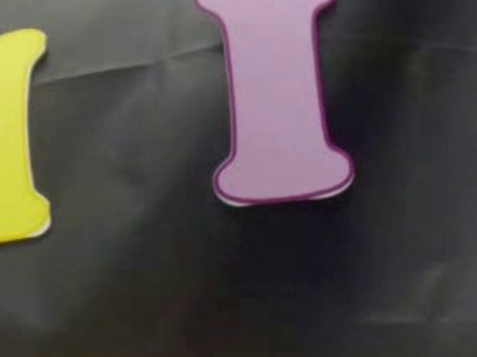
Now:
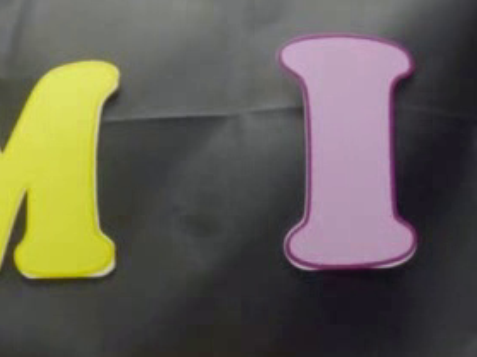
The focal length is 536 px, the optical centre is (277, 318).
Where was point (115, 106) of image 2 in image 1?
[43, 69]
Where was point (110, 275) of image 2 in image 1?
[47, 234]
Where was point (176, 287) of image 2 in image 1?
[112, 238]
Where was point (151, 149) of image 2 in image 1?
[79, 106]
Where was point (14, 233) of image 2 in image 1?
out of view
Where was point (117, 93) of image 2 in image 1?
[44, 56]
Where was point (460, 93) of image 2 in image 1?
[390, 18]
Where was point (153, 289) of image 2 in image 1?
[89, 243]
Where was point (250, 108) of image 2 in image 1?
[173, 53]
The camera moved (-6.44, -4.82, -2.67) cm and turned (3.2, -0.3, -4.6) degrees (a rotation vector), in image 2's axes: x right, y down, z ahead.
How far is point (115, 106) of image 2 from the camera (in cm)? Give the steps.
In image 1: (43, 69)
Lens distortion: too large to triangulate
Depth by eye ≈ 65.1 cm
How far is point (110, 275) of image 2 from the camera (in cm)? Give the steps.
In image 1: (47, 234)
Lens distortion: too large to triangulate
Depth by eye ≈ 67.1 cm
